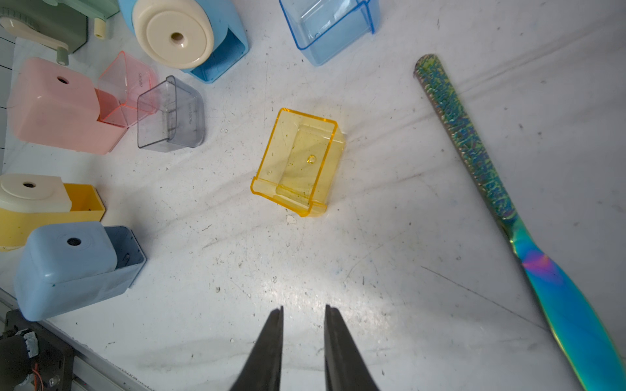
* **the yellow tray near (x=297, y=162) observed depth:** 17.8 cm
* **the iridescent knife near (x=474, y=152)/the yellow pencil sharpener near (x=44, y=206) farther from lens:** the yellow pencil sharpener
